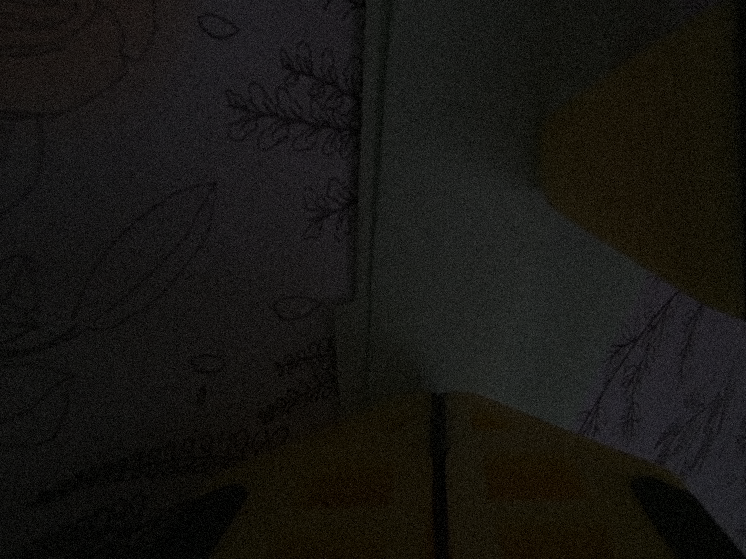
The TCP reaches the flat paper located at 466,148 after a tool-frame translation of 0.00m right, 0.04m up and 0.02m forward.
